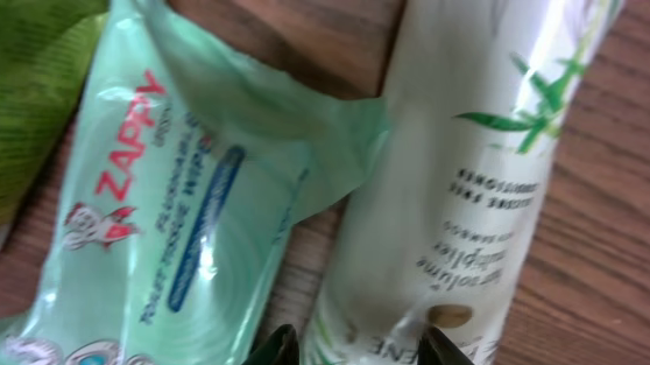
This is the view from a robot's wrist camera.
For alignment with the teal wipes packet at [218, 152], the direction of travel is left.
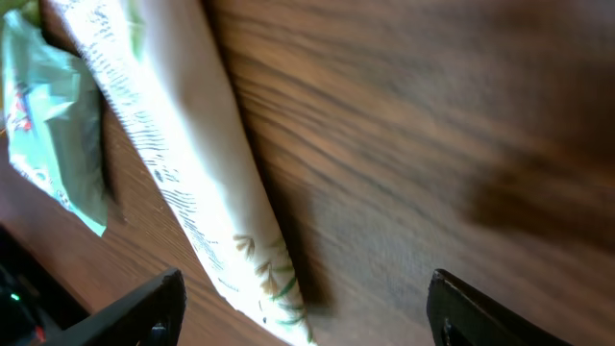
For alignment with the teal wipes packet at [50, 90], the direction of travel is left.
